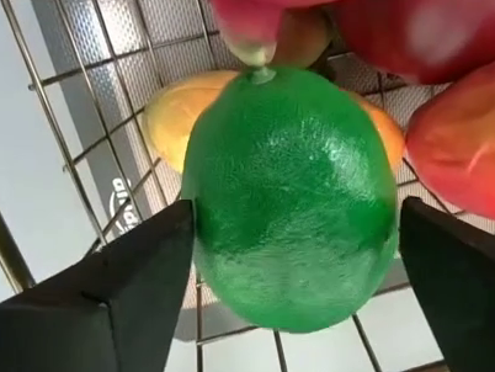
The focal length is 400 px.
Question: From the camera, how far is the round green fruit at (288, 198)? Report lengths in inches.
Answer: 3.7 in

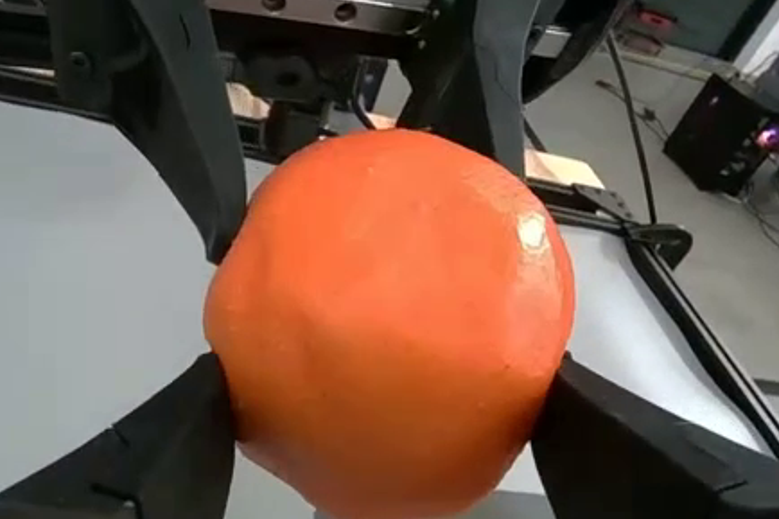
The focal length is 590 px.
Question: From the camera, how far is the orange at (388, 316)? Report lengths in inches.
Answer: 3.2 in

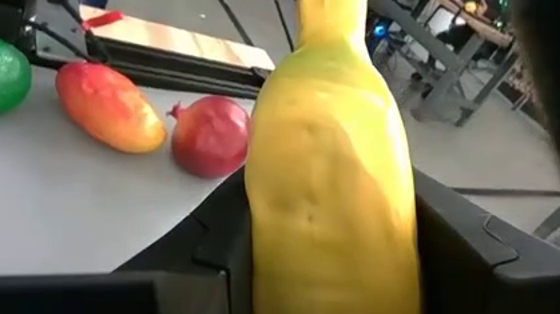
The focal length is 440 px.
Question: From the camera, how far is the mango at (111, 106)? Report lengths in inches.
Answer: 15.2 in

